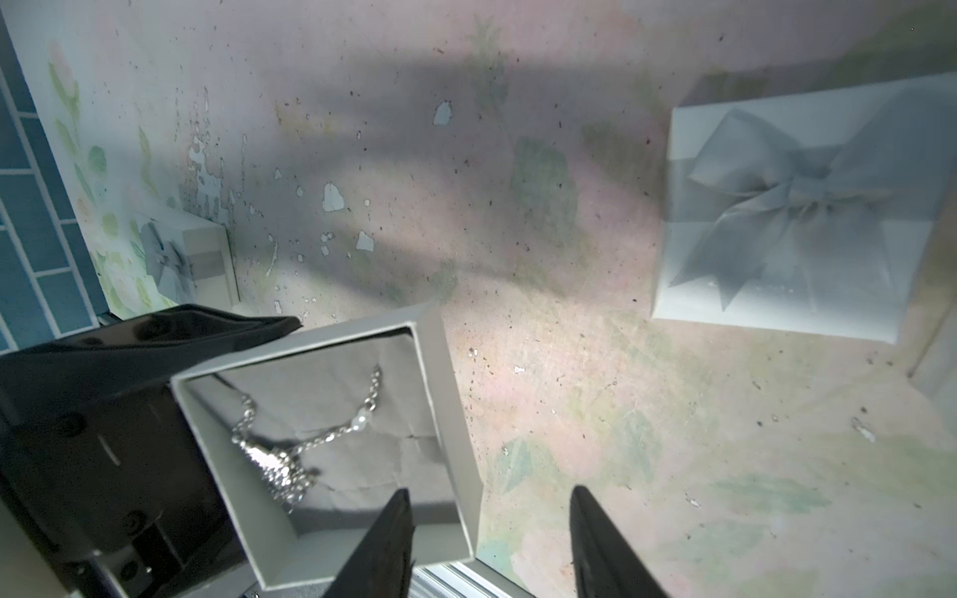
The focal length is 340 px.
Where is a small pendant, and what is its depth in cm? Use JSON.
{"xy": [287, 478], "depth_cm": 11.3}
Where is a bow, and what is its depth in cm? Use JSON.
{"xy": [842, 272], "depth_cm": 11.2}
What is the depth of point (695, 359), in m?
0.159
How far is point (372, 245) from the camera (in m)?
0.226
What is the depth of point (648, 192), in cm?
14.7
